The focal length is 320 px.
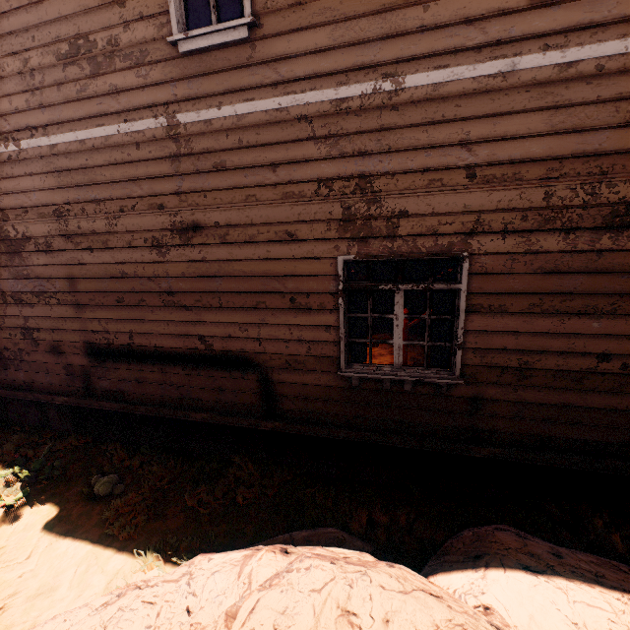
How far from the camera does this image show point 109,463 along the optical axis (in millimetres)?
5391

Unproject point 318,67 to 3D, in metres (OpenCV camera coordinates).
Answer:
(0.04, -2.55, 3.24)

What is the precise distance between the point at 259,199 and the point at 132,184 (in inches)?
71.8

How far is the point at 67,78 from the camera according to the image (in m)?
3.98

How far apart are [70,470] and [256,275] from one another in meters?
4.72

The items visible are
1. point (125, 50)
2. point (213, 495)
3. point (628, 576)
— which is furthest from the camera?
point (213, 495)

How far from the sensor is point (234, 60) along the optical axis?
343 cm

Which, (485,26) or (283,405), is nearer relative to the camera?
(485,26)

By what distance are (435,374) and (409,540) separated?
1902mm

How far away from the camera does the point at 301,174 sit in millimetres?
3576

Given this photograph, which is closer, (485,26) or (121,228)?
(485,26)

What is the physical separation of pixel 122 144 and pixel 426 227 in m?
3.94

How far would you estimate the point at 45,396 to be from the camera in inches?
224

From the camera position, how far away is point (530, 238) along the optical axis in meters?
3.18

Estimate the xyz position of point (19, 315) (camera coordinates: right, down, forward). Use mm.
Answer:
(-5080, 8, 5410)

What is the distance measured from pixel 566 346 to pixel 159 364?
5352 millimetres

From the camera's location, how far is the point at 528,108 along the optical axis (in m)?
2.89

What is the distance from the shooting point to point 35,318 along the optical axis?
535cm

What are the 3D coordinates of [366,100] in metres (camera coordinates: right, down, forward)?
(0.53, -2.18, 3.21)

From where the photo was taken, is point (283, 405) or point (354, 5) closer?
point (354, 5)

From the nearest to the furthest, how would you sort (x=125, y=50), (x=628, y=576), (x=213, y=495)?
1. (x=628, y=576)
2. (x=125, y=50)
3. (x=213, y=495)

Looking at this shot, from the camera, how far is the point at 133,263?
4523 millimetres

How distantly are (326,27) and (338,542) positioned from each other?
17.8ft
